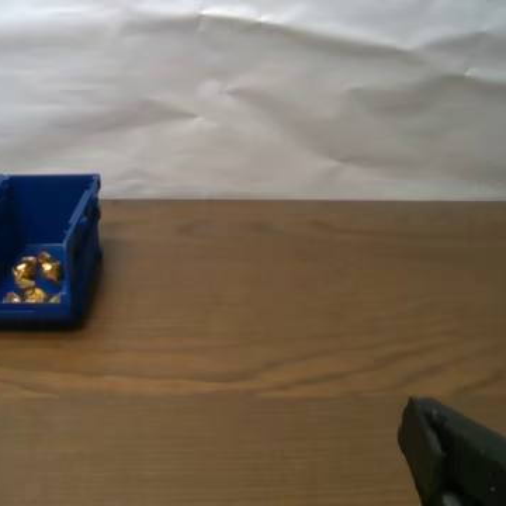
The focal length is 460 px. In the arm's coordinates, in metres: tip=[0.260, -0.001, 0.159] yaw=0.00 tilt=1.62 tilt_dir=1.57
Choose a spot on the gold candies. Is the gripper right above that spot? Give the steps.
Gold candies: pixel (27, 271)
Where the gripper would land: below the picture
Offset right in the picture ≈ -0.161 m
Offset up in the picture ≈ 0.252 m
Picture right, in the arm's axes = (cos(yaw), sin(yaw)) = (cos(0.00), sin(0.00)) = (1.000, 0.000)
Picture up, in the arm's axes = (-sin(yaw), cos(yaw)) = (0.000, 1.000)
Move = offset right · picture right + offset up · picture up = -0.161 · (1.000, 0.000) + 0.252 · (0.000, 1.000) = (-0.161, 0.252) m
Target = tip + move = (0.260, -0.001) + (-0.161, 0.252) = (0.099, 0.251) m
Length of the move = √((-0.161)² + 0.252²) = 0.299 m
Lined up (within 0.02 m)? 0.299 ≥ 0.02, so no
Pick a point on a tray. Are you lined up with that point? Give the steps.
Tray: pixel (48, 186)
Where the gripper would land: below the picture
Offset right in the picture ≈ -0.161 m
Offset up in the picture ≈ 0.330 m
Picture right, in the arm's axes = (cos(yaw), sin(yaw)) = (cos(0.00), sin(0.00)) = (1.000, 0.000)
Picture up, in the arm's axes = (-sin(yaw), cos(yaw)) = (0.000, 1.000)
Move = offset right · picture right + offset up · picture up = -0.161 · (1.000, 0.000) + 0.330 · (0.000, 1.000) = (-0.161, 0.330) m
Target = tip + move = (0.260, -0.001) + (-0.161, 0.330) = (0.099, 0.329) m
Length of the move = √((-0.161)² + 0.330²) = 0.367 m
Lined up (within 0.02 m)? 0.367 ≥ 0.02, so no
